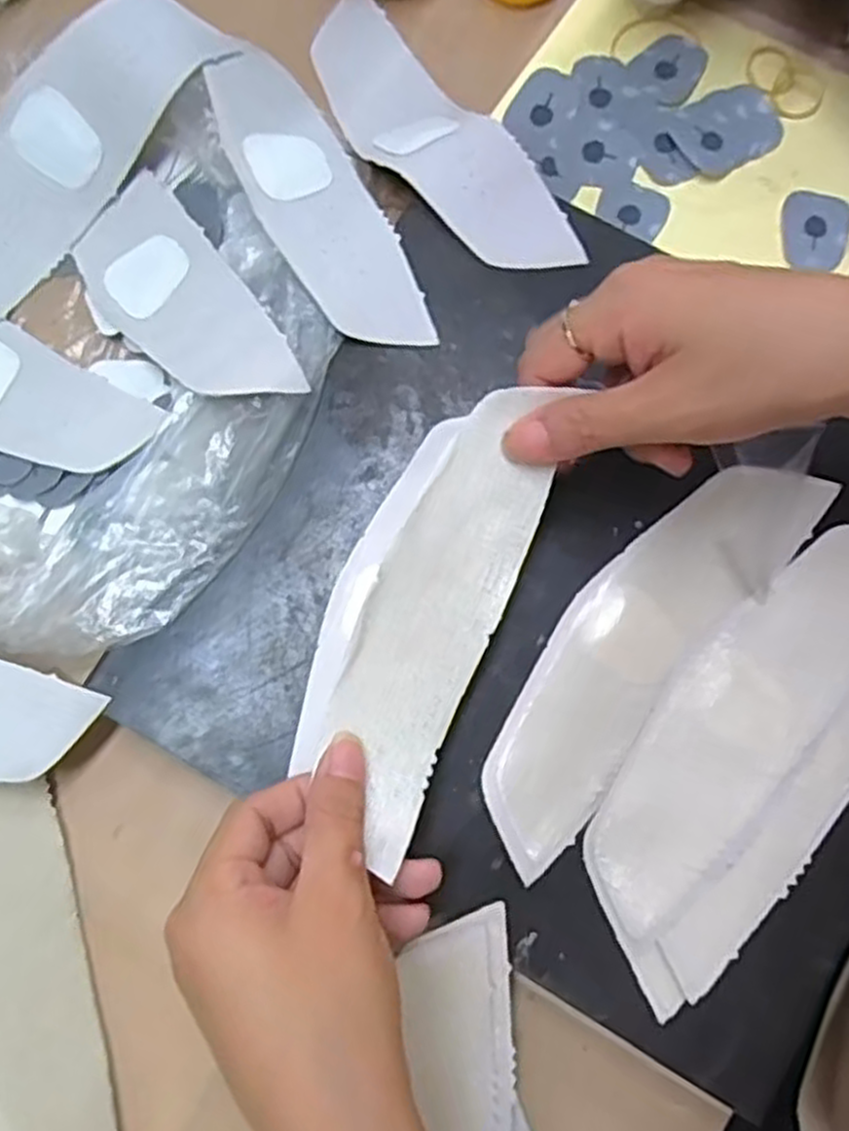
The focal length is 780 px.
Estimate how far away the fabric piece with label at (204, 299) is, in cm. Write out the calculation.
Edge pixels: (134, 178), (308, 392)
Actual span ≈ 12.3 cm
Span in pixels = sqrt((308 - 134)^2 + (392 - 178)^2) = 276 px
Depth = focal length * actual span / span in pixels = 780 * 12.3 / 276 = 34.8 cm
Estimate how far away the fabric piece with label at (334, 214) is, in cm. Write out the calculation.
Edge pixels: (226, 57), (405, 347)
Actual span ≈ 15.1 cm
Span in pixels = sqrt((405 - 226)^2 + (347 - 57)^2) = 341 px
Depth = focal length * actual span / span in pixels = 780 * 15.1 / 341 = 34.5 cm
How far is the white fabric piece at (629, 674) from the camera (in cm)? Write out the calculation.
Edge pixels: (801, 472), (507, 854)
Actual span ≈ 19.5 cm
Span in pixels = sqrt((801 - 507)^2 + (854 - 472)^2) = 482 px
Depth = focal length * actual span / span in pixels = 780 * 19.5 / 482 = 31.6 cm
